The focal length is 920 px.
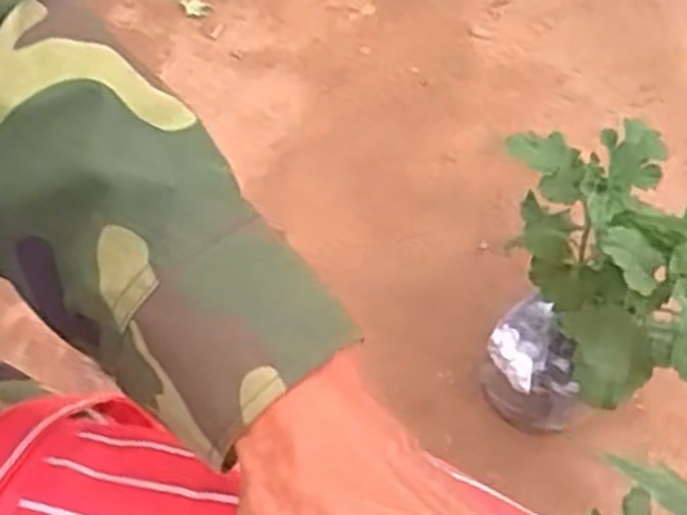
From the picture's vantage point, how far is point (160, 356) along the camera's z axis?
32.8 centimetres

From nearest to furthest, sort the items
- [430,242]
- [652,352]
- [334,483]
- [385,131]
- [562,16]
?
[334,483]
[652,352]
[430,242]
[385,131]
[562,16]

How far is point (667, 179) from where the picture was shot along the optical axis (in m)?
1.181

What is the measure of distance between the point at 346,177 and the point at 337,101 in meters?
0.123

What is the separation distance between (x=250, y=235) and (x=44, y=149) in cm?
8.0

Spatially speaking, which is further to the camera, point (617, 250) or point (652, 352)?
point (652, 352)

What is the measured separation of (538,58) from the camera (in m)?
1.312

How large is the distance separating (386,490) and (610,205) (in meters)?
0.478

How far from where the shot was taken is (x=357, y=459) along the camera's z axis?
0.306 m

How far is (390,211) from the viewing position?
1109 mm

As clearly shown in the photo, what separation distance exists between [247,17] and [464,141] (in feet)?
1.214

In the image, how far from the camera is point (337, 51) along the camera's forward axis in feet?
4.100

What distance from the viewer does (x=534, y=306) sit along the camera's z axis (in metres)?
0.873

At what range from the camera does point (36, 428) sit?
1.488 ft

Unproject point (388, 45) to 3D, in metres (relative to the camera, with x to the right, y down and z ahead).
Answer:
(0.063, -0.295, 1.280)

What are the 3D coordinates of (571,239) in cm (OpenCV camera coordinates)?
(20.1, -1.6, 80.4)

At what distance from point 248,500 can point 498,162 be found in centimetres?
85.5

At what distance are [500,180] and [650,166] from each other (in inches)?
13.84

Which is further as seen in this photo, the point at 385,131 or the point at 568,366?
the point at 385,131

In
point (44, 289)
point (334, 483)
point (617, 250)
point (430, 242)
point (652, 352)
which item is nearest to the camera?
point (334, 483)

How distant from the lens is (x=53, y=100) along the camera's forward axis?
1.115 ft

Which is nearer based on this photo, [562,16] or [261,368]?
[261,368]

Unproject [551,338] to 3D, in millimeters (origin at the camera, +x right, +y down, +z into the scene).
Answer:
(195, 76, 854)
